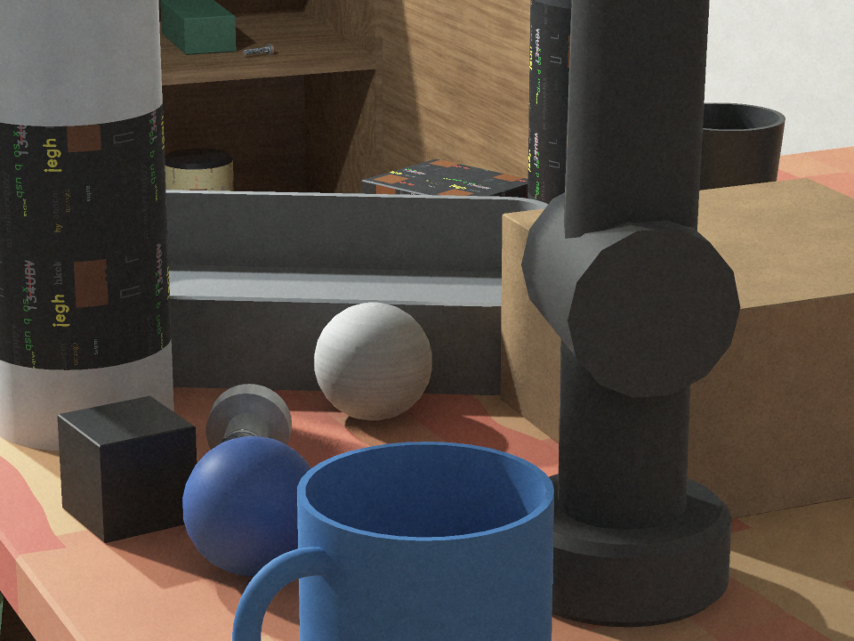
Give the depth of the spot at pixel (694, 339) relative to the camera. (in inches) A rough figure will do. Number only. 34
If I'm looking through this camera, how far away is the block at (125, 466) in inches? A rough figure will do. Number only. 38
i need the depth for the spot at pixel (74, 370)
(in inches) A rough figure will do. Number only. 42
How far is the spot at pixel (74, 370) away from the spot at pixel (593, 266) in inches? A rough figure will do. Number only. 12
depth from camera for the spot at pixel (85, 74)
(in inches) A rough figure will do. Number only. 40
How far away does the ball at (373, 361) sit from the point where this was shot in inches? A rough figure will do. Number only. 43
